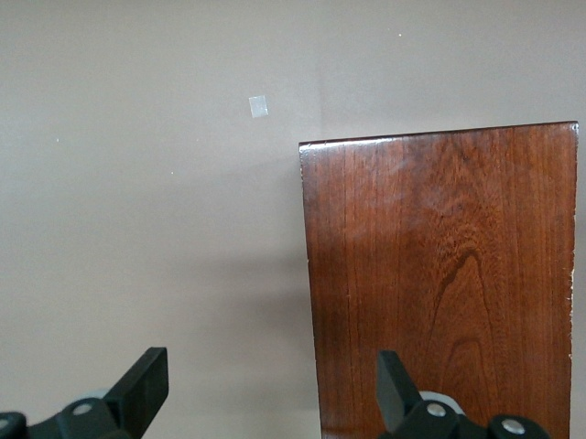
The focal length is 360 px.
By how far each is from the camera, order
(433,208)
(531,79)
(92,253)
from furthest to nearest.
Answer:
(92,253) > (531,79) > (433,208)

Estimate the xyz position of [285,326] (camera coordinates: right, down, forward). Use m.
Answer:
(-0.017, 0.166, 0.575)

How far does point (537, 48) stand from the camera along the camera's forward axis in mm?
509

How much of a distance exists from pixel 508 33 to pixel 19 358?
0.927 meters

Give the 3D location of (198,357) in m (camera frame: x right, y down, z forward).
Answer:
(-0.162, 0.222, 0.586)

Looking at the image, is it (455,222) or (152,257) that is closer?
(455,222)

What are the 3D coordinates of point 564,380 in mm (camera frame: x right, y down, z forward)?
(272, 160, 357)

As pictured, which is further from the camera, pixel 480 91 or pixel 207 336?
pixel 207 336

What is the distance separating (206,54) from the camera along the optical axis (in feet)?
1.716

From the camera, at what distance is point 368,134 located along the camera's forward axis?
1.747 ft

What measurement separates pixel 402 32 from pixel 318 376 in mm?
478

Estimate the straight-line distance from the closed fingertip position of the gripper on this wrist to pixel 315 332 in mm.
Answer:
199

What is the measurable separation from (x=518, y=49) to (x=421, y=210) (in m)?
0.361

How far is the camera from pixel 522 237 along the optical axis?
337mm

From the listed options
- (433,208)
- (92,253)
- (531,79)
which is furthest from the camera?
(92,253)

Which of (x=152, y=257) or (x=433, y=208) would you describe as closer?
(x=433, y=208)

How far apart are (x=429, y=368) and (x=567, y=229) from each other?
0.189 meters

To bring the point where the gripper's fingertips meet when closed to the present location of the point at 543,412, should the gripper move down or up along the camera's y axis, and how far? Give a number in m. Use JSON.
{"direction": "down", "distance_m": 0.132}

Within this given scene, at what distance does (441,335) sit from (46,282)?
598mm

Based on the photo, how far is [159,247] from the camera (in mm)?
563

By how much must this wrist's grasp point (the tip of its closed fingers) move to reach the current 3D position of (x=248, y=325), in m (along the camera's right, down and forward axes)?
(-0.066, 0.103, 0.412)

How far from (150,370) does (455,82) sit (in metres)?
0.549

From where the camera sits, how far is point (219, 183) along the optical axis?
54.8 cm

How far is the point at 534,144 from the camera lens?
325 millimetres

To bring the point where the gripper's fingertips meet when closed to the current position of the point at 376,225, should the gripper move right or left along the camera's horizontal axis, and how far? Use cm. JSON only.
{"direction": "right", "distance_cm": 8.7}

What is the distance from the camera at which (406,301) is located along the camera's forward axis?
0.348m

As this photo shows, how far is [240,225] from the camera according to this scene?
555 millimetres
